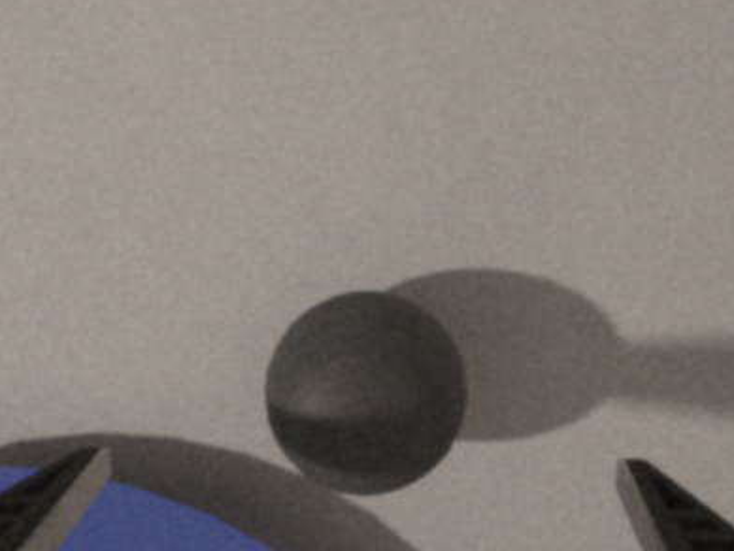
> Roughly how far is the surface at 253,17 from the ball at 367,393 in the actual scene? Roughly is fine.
78 millimetres
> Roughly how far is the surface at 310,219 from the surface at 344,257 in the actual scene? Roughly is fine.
11 millimetres
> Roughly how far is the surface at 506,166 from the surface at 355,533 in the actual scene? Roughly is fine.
93 millimetres
